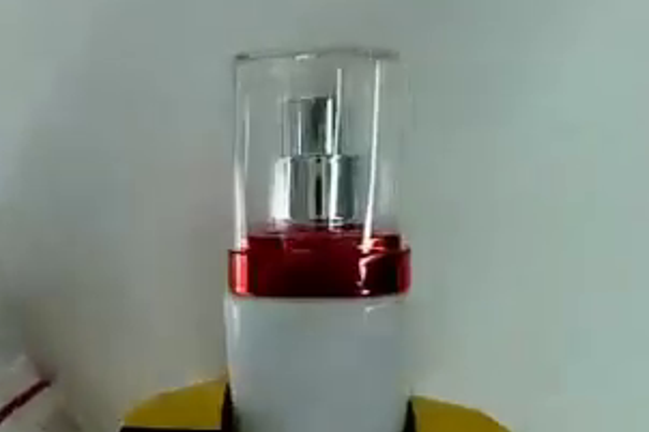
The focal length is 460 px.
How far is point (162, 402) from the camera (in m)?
0.089
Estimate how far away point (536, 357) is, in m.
0.124
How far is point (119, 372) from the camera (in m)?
0.120
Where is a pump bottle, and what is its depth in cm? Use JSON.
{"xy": [314, 357], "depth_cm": 8.1}
